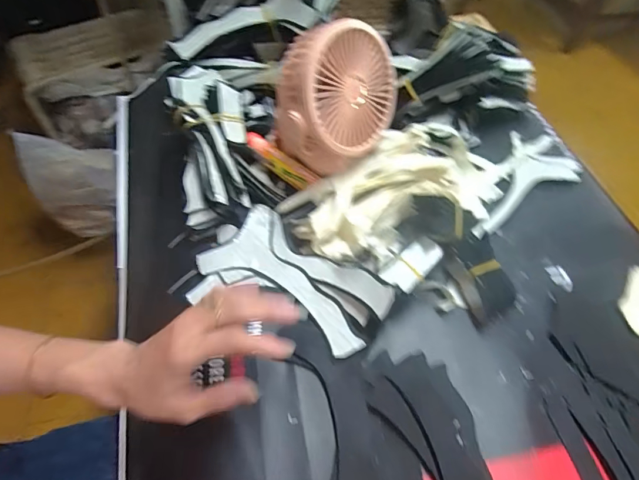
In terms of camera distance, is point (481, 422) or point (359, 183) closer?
point (481, 422)

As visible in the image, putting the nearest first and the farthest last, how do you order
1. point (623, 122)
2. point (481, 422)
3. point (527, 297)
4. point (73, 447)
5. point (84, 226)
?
point (481, 422), point (527, 297), point (73, 447), point (84, 226), point (623, 122)

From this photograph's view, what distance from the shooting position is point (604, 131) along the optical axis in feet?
5.903

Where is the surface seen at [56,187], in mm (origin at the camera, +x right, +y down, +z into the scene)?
(-666, -132, 1019)

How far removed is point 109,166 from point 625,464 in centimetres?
114.4

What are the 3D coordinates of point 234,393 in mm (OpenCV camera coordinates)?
(-61, 110, 288)

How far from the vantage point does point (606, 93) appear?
172.6 centimetres

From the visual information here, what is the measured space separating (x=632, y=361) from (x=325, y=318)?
285 millimetres

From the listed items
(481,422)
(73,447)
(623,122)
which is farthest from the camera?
(623,122)

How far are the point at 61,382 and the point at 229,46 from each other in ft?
1.381

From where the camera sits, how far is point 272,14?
0.502 meters

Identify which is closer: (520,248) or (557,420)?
(557,420)

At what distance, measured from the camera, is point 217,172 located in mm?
430

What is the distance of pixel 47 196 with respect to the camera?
3.384 feet

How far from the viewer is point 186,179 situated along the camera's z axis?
44.5cm

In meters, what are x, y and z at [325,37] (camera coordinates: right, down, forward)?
(0.006, -0.183, 0.365)

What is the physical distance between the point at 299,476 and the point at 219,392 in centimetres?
9.9

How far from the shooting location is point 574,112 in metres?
1.825

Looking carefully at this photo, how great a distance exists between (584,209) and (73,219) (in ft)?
3.720

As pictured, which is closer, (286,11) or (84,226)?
(286,11)

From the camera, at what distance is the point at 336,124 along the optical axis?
401 mm

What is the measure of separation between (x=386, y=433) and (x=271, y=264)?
0.622 ft

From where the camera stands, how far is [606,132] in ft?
5.875
